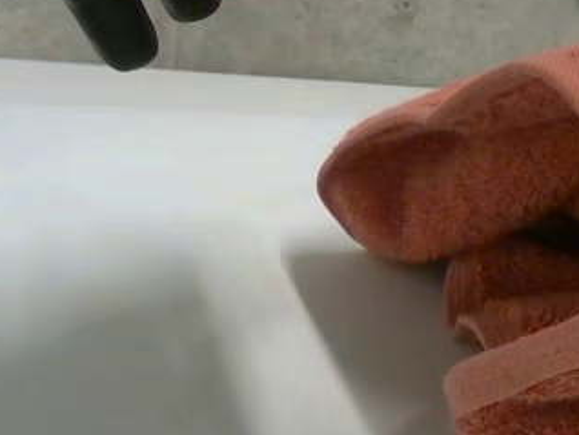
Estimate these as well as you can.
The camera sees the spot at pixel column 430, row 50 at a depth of 26.8 in.
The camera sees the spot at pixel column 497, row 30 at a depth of 27.2 in.
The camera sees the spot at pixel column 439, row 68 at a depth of 27.2 in.
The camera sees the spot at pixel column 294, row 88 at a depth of 23.8 in.
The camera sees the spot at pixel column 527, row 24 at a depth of 27.4 in.
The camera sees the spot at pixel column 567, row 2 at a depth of 27.5 in.
